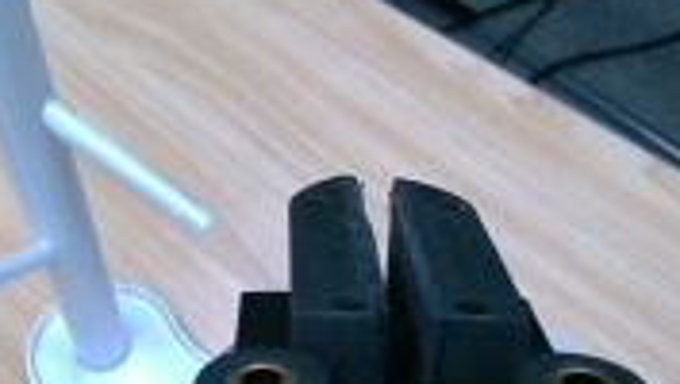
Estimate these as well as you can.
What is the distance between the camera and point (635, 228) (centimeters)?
37.1 cm.
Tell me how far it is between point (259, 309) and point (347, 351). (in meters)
0.017 m.
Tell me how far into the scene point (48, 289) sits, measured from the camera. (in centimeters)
34.7 cm.
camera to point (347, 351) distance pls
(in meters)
0.080 m.
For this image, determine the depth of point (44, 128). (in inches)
8.8 in.
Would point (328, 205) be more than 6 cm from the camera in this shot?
Yes.
